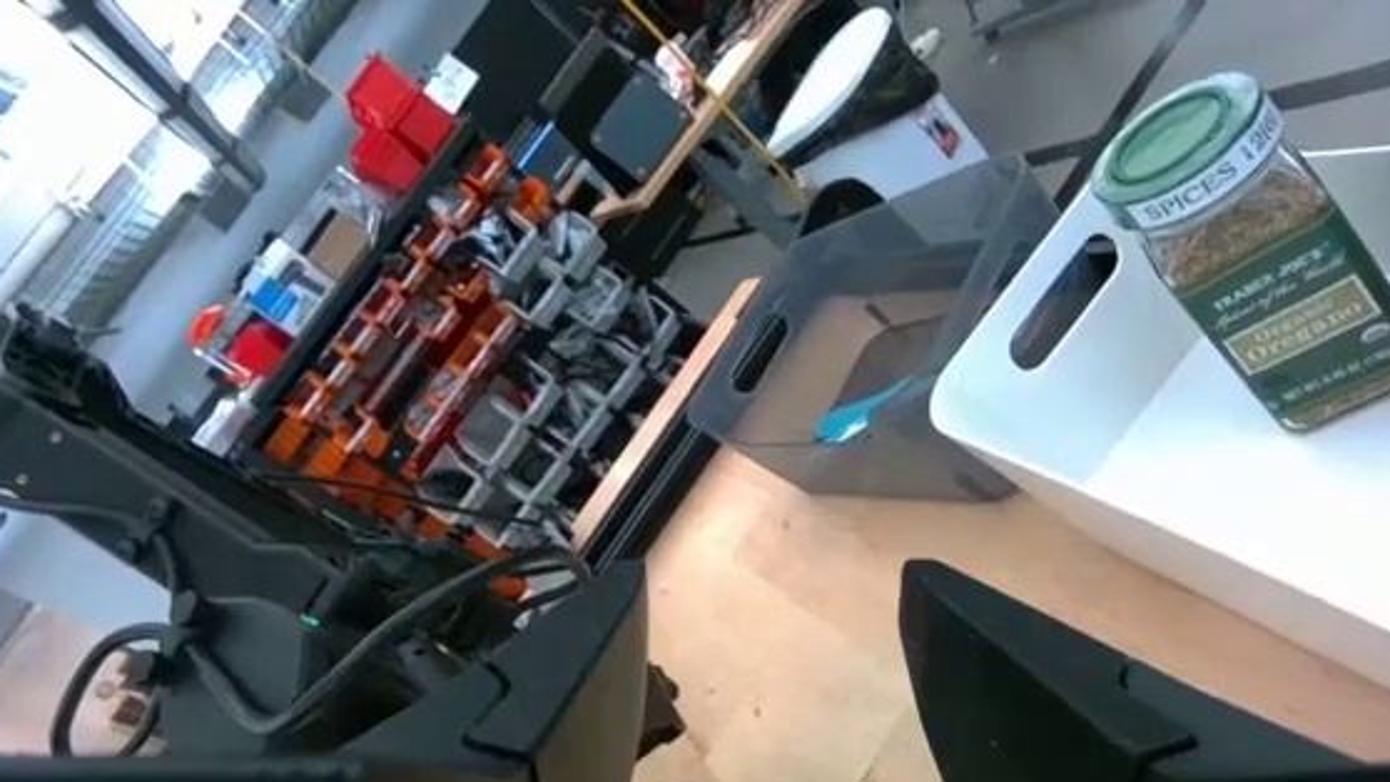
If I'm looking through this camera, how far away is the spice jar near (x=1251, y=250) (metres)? ~0.215 m.
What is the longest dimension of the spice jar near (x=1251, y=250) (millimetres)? ~112 mm.
